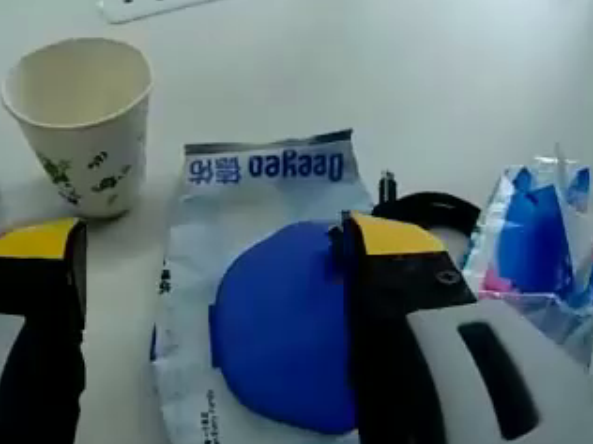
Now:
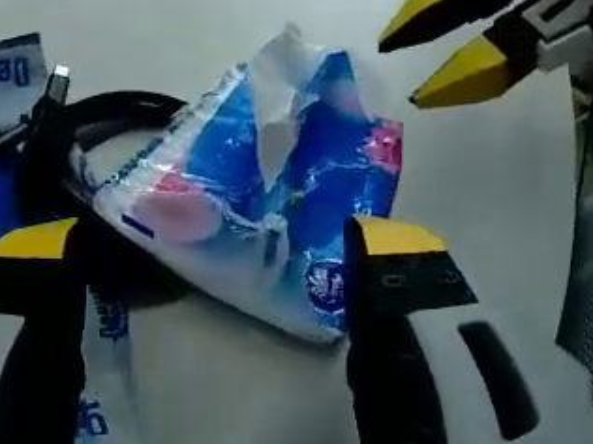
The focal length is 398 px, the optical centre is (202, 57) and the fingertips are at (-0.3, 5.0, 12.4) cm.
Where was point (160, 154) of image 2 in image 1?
[476, 257]
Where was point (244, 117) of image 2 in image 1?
[526, 222]
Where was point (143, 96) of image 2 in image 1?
[438, 197]
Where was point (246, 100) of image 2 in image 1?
[522, 207]
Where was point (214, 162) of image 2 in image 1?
[512, 262]
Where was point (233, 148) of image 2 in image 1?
[527, 251]
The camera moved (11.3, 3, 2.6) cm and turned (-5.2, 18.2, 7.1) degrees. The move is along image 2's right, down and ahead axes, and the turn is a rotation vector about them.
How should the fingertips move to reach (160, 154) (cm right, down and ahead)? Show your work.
Match in image 1: (476, 257)
Lens distortion: too large to triangulate
Depth by eye ~ 16.1 cm
Right of the camera = (x - centre x) * depth / focal length = (160 - 202) * 16.1 / 398 = -1.7 cm
Down from the camera = (y - centre y) * depth / focal length = (154 - 57) * 16.1 / 398 = 3.9 cm
Offset = (right, down, depth) - fingertips = (-1.7, 3.9, 16.1) - (-0.3, 5.0, 12.4) = (-1.4, -1.1, 3.7) cm
Is that point where the fingertips would close? no
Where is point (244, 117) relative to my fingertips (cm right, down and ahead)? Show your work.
Match in image 1: (526, 222)
Lens distortion: too large to triangulate
Depth by eye ~ 18.8 cm
Right of the camera = (x - centre x) * depth / focal length = (244 - 202) * 18.8 / 398 = 2.0 cm
Down from the camera = (y - centre y) * depth / focal length = (117 - 57) * 18.8 / 398 = 2.8 cm
Offset = (right, down, depth) - fingertips = (2.0, 2.8, 18.8) - (-0.3, 5.0, 12.4) = (2.3, -2.2, 6.4) cm
Is that point where the fingertips would close? no
